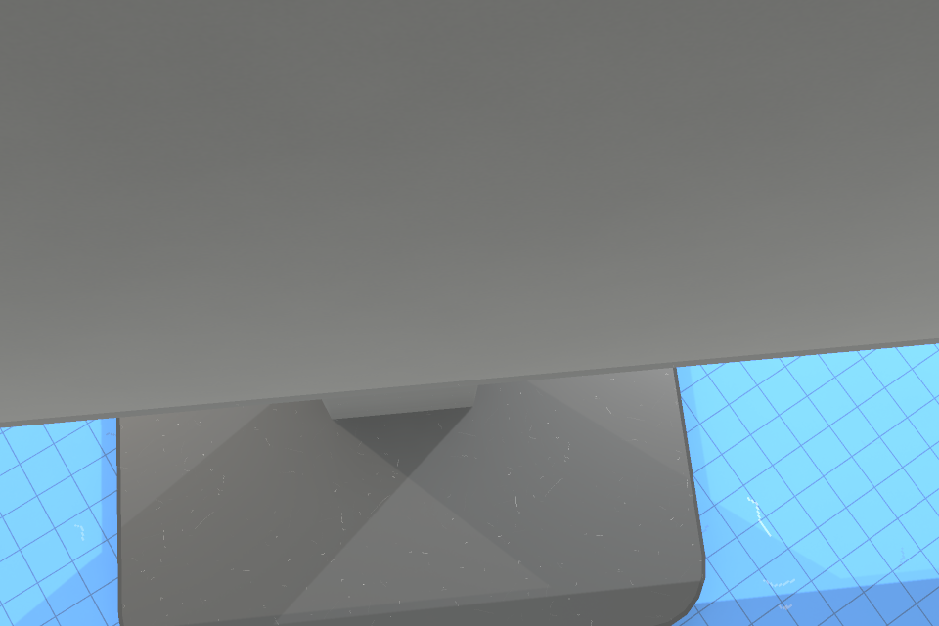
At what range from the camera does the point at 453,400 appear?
15.44 inches

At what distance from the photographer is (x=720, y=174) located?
0.17 m

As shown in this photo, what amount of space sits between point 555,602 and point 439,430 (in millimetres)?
77

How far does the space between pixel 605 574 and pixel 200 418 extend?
0.543 ft

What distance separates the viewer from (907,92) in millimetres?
147

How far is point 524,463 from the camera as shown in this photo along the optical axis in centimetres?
40.3

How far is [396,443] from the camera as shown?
403mm

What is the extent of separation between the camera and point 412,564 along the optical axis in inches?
15.40

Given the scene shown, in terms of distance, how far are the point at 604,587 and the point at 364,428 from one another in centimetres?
10.9

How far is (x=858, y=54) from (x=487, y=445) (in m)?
0.29

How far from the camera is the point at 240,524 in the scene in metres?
0.39

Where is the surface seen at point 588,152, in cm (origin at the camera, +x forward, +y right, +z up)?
(15.7, 1.8, 2.4)

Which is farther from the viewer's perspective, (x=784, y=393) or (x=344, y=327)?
(x=784, y=393)

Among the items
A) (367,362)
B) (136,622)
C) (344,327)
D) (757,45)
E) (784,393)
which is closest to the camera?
(757,45)

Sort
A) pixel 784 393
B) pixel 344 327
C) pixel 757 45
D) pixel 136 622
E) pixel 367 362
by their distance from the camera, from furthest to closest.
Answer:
pixel 784 393
pixel 136 622
pixel 367 362
pixel 344 327
pixel 757 45

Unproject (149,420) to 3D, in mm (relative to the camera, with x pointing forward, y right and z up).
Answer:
(402, -123, -41)

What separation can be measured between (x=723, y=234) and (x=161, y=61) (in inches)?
4.62

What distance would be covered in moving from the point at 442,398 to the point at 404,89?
0.26m

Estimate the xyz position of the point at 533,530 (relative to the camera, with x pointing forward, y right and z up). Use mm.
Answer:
(396, 24, -82)

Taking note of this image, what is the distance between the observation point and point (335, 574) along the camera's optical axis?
0.39m

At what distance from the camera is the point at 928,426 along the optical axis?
42.3cm

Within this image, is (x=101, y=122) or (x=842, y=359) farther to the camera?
(x=842, y=359)

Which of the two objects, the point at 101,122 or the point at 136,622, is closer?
the point at 101,122
